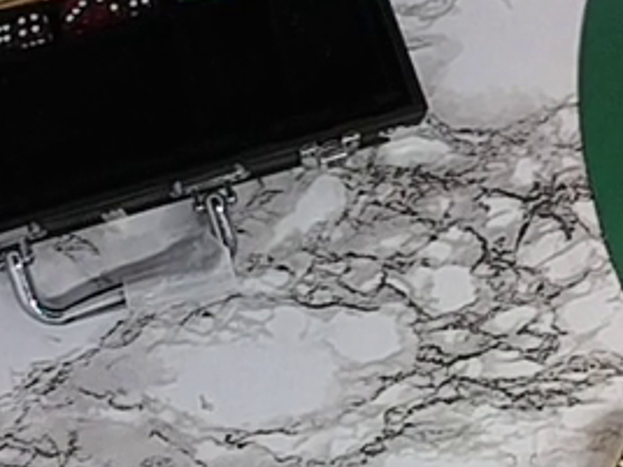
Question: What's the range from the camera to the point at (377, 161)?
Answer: 36.8 cm

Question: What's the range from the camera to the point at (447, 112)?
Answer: 37.3 cm

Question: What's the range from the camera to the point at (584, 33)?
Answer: 38.3 cm

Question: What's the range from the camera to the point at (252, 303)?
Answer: 35.2 cm

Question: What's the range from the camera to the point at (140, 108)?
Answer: 36.1 cm

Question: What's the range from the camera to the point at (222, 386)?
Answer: 34.4 cm

